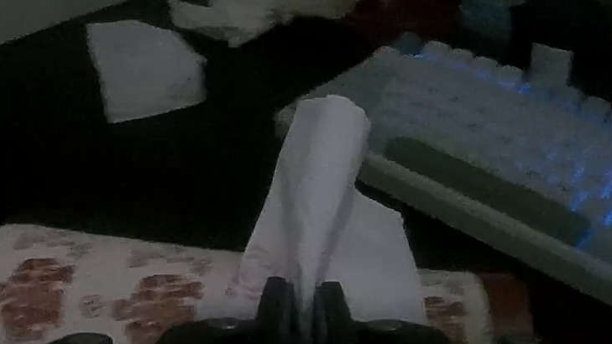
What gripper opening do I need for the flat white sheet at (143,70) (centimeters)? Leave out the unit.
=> 7.7
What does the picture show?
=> A dim view of a gripper at a folded white sheet on a dark surface, beside a pale keyboard with blue lights.
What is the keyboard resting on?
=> The keyboard is on a dark tabletop.
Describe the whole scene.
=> A gripper's dark jaws are at a crumpled or folded white sheet, like paper or tissue, over a dark surface. A pale keyboard with blue lights sits to the right, and more white pieces lie toward the back. Along the lower part of the view is something whitish with a reddish-brown pattern.
